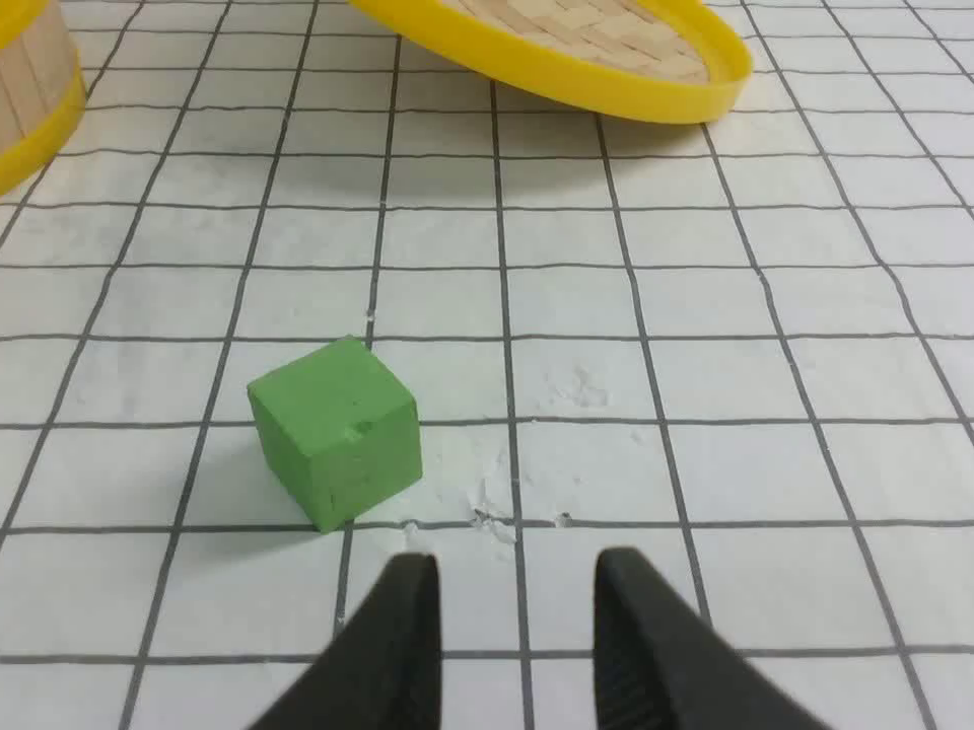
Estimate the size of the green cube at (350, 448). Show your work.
True span: about 4.8 cm
Endpoints: (296, 359), (383, 501)
Apparent span = sqrt((383 - 296)^2 + (501 - 359)^2) = 167 px
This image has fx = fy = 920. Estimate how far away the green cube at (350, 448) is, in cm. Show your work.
Depth = focal length * true span / apparent span = 920 * 4.8 / 167 = 26.4 cm
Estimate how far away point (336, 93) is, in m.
0.454
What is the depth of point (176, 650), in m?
0.235
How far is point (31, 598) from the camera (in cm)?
24.5
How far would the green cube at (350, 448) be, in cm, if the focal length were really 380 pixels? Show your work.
Depth = focal length * true span / apparent span = 380 * 4.8 / 167 = 10.9 cm
